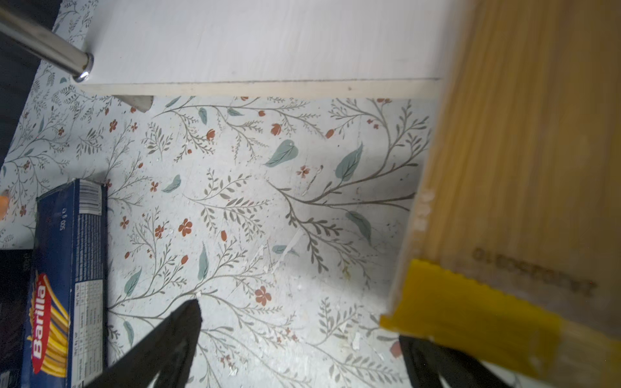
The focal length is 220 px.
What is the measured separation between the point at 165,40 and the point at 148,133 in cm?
12.5

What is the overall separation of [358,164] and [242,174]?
108mm

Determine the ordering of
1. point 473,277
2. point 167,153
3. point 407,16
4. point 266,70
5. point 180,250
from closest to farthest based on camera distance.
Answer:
point 473,277 → point 407,16 → point 266,70 → point 180,250 → point 167,153

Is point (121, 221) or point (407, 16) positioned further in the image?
point (121, 221)

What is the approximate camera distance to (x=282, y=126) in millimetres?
203

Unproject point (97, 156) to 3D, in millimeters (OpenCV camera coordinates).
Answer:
(-275, -42, 296)

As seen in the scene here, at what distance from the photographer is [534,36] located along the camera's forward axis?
71mm

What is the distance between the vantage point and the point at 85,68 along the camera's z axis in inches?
8.43

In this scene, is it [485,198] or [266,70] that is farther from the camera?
[266,70]

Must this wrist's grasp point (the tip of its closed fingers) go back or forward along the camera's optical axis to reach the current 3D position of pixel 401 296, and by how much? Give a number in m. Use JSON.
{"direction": "back", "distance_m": 0.024}

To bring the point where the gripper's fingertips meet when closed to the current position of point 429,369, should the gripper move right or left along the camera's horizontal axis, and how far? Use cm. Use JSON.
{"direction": "right", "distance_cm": 4.9}

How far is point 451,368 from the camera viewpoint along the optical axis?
6.7 centimetres

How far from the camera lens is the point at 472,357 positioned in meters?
0.065

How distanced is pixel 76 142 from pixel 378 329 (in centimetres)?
44.8

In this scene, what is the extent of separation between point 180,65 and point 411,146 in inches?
7.27

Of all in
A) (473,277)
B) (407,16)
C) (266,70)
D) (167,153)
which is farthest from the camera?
(167,153)

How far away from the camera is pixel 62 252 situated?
22.3cm

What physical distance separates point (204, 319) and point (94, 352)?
12.3 centimetres

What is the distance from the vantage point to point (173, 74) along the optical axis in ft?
0.556

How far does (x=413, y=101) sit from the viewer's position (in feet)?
0.548

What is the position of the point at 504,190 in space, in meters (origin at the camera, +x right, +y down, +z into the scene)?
(0.063, 0.000, 0.066)

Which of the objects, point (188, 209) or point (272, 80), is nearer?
point (272, 80)

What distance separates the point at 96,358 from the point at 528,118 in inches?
13.79

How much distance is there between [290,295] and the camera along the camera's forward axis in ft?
0.561

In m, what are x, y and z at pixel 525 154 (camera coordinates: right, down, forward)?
(0.069, -0.010, 0.066)

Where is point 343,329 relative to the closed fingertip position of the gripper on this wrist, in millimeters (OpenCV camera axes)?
(32, 43, 59)

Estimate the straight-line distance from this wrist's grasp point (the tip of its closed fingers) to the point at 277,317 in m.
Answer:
0.090
